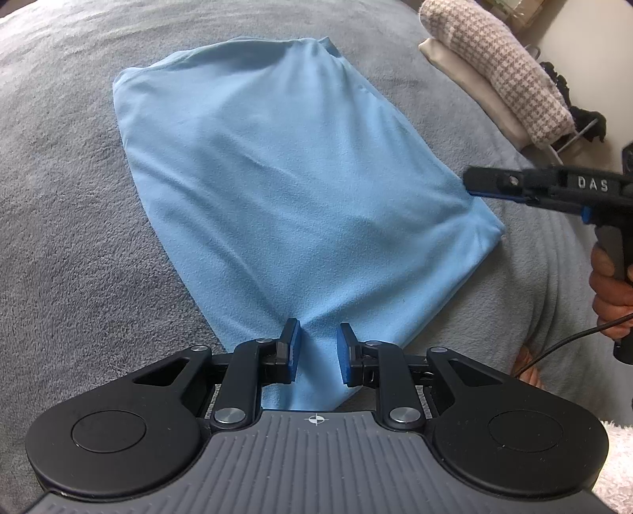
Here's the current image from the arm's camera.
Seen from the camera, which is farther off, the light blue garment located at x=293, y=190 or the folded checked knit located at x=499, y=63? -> the folded checked knit
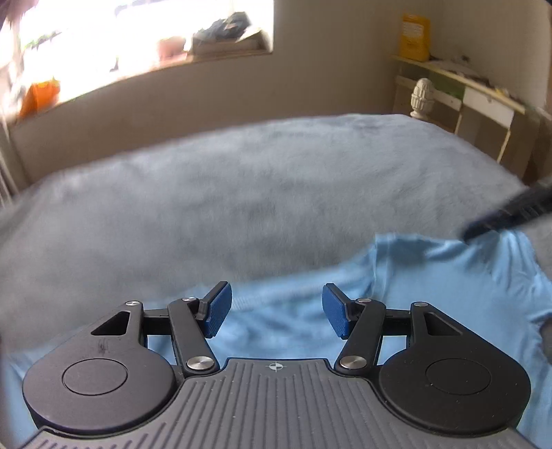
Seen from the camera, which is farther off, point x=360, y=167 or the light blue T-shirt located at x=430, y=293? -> point x=360, y=167
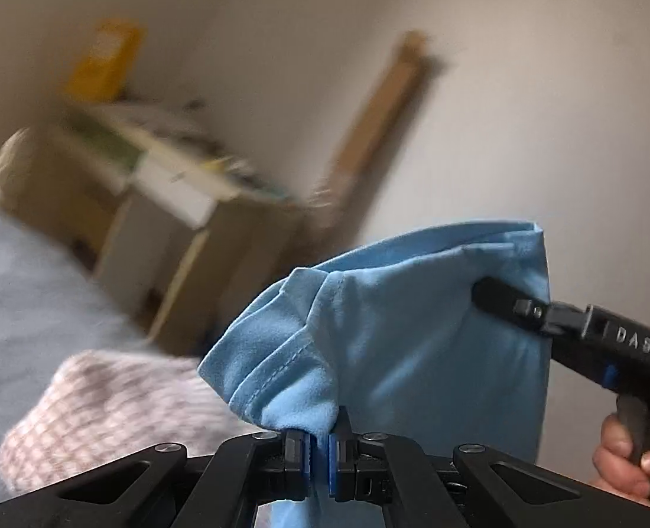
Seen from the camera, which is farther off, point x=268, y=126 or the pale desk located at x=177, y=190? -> point x=268, y=126
